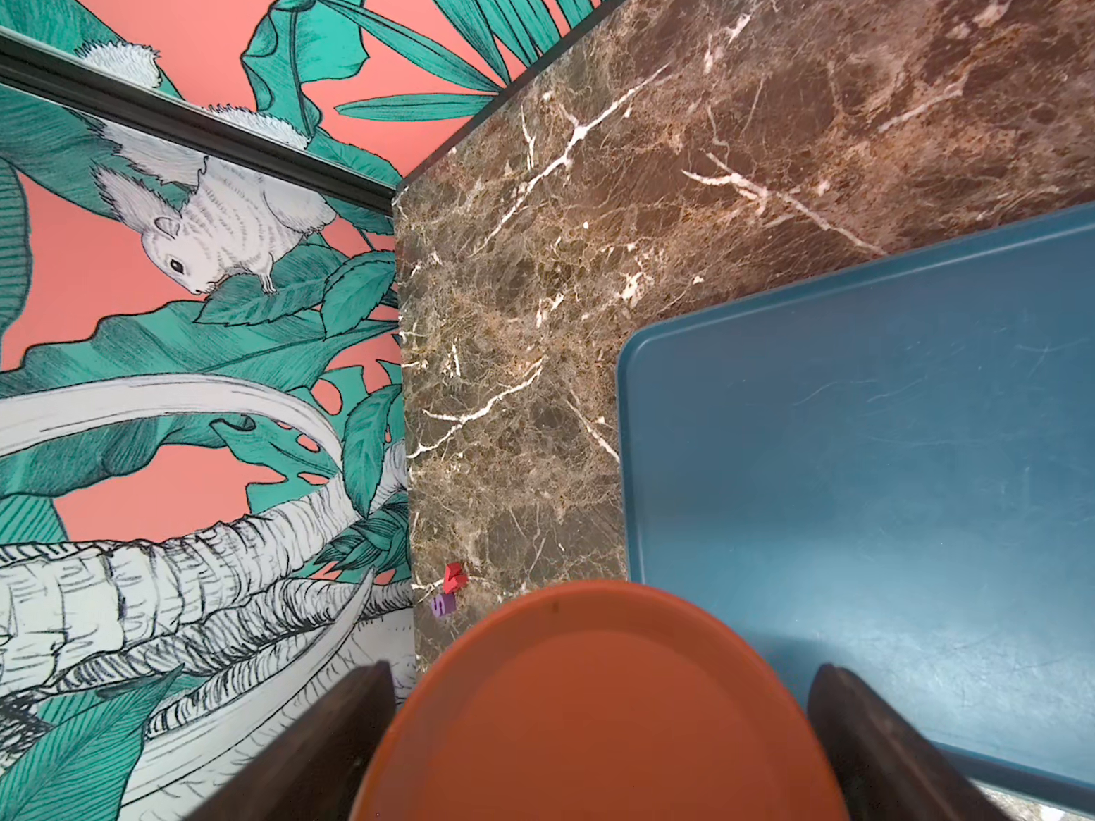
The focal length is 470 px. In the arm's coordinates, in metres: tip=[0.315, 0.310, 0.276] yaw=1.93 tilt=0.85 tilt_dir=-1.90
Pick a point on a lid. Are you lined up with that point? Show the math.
Lid: pixel (604, 714)
Spot straight below the gripper: (603, 680)
Error right in the picture ≈ 0.012 m
Error up in the picture ≈ 0.004 m
Picture right, in the arm's axes = (cos(yaw), sin(yaw)) = (cos(1.93), sin(1.93)) = (-0.352, 0.936)
Picture up, in the arm's axes = (-sin(yaw), cos(yaw)) = (-0.936, -0.352)
Move = error right × picture right + error up × picture up = 0.012 × (-0.352, 0.936) + 0.004 × (-0.936, -0.352) = (-0.008, 0.010) m
Goal = tip + move = (0.315, 0.310) + (-0.008, 0.010) = (0.307, 0.320) m
Distance to move = √((-0.008)² + 0.010²) = 0.013 m
Lined up (within 0.02 m)? 0.013 < 0.02, so yes
